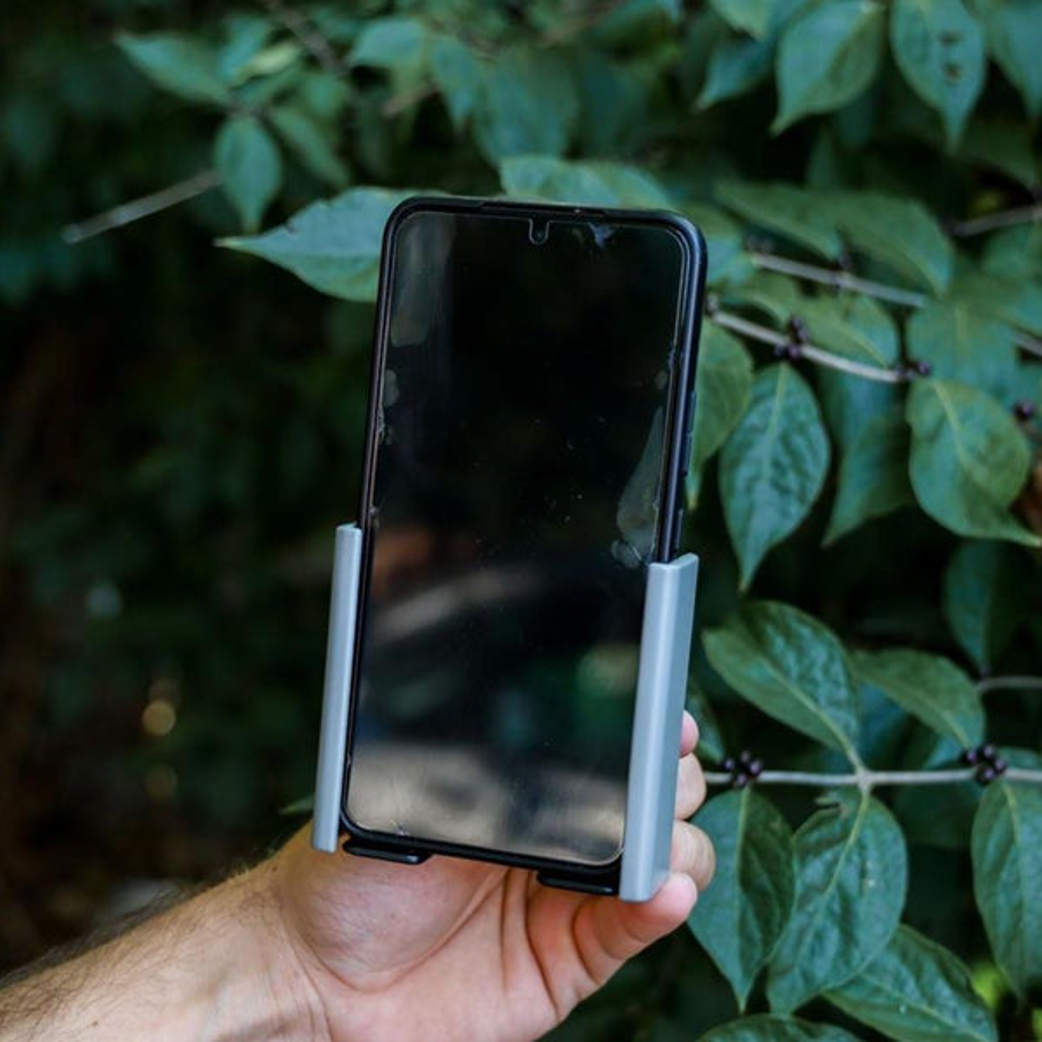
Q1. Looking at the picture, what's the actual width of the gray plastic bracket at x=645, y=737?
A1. 86mm

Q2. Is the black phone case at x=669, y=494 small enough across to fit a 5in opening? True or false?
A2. True

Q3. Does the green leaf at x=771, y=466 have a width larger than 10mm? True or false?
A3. True

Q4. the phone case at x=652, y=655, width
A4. 86mm

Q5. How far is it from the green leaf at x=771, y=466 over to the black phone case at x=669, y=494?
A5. 125mm

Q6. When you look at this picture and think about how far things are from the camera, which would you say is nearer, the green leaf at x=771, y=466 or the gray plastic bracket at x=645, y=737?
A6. The gray plastic bracket

